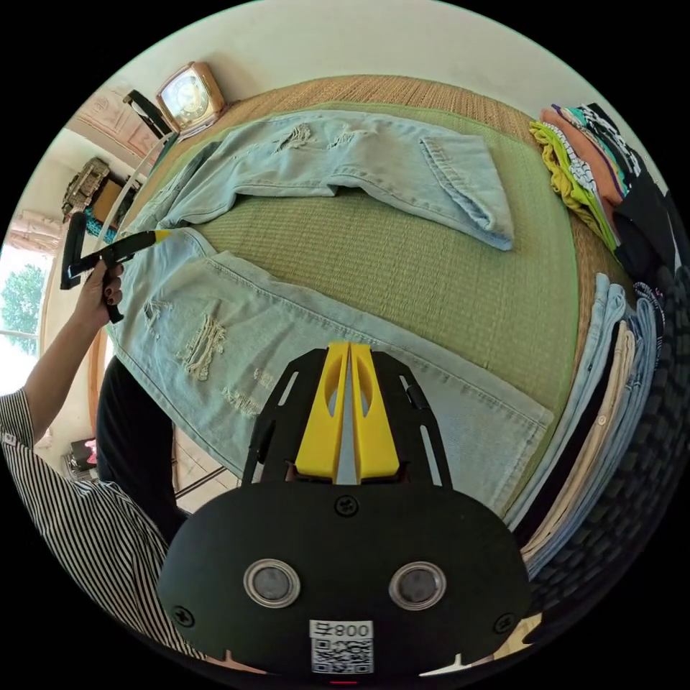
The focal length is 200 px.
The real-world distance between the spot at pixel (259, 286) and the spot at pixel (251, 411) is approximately 0.14 meters.
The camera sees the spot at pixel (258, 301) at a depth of 0.22 meters.
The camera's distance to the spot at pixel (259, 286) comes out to 0.21 meters.
